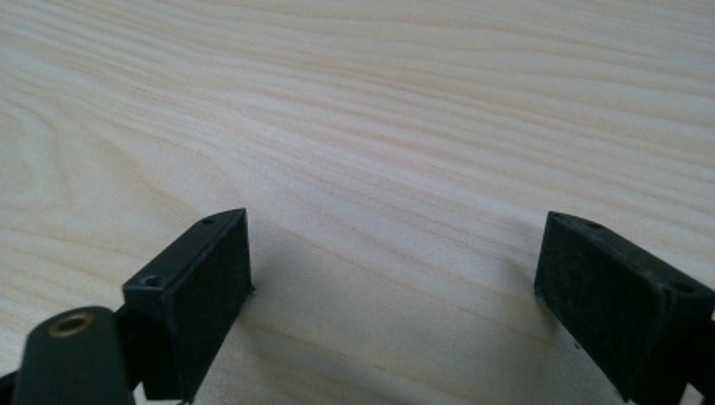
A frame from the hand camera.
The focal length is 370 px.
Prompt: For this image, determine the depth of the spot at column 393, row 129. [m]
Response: 0.13

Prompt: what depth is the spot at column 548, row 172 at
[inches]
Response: 5

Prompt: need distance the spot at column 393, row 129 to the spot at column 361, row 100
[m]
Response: 0.02

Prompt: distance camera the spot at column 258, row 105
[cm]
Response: 13

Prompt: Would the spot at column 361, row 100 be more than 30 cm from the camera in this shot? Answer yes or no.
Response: No

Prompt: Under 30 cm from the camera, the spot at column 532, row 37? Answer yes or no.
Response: Yes

